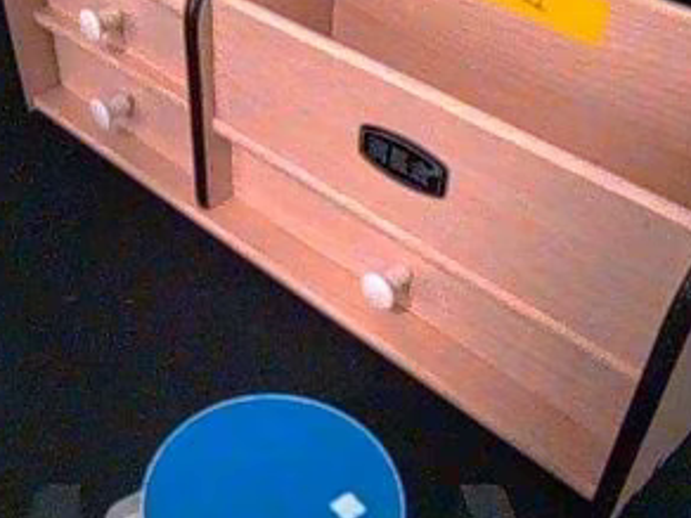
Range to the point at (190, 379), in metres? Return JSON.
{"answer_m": 0.285}
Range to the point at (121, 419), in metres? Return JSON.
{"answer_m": 0.273}
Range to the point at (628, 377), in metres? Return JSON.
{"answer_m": 0.237}
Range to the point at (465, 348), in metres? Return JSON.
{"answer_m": 0.287}
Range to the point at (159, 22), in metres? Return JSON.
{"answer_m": 0.309}
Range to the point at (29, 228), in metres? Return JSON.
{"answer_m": 0.333}
